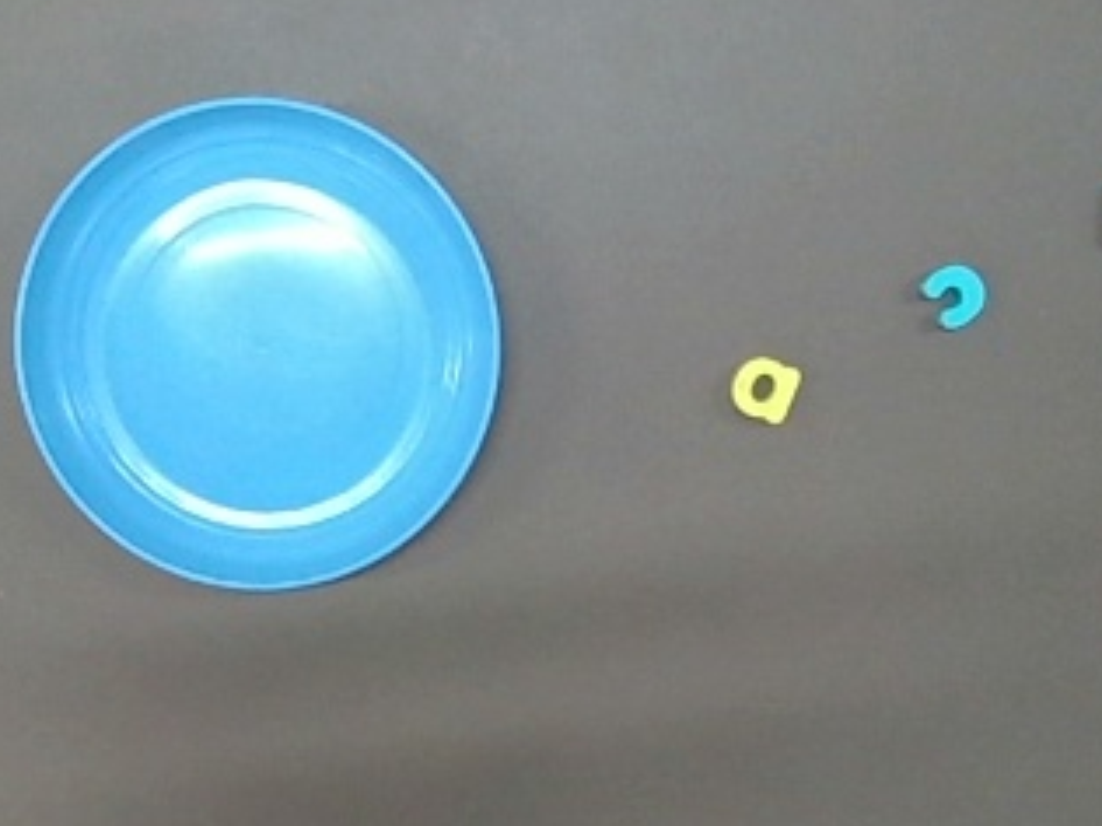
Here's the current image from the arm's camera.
**Question:** If a crop mistakenly cut the blue plate near <257, 344> out of the photo, which half was kept, right or left?
**Answer:** right

**Question:** Which side of centre, left or right, is the only one the blue plate near <257, 344> is absent from?
**Answer:** right

